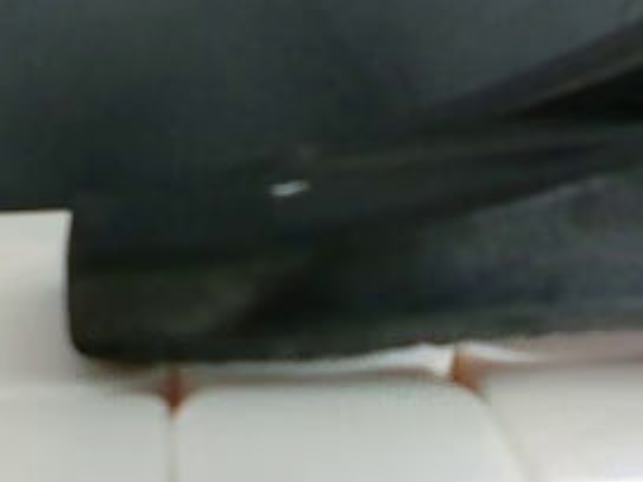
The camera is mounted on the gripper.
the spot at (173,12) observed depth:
15.5 in
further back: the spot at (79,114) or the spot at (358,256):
The spot at (79,114)
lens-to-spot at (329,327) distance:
3.4 in
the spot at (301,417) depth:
3.4 in
